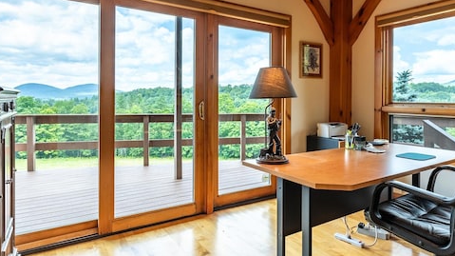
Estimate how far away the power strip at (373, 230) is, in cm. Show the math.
Endpoints: (356, 226), (390, 235)
Actual span ≈ 29.2 cm
Span in the image = √((390 - 356)² + (235 - 226)²) = 35 px
Focal length ≈ 310 px
Depth = focal length · actual span / span in the image = 310 · 29.2 / 35 = 258.6 cm
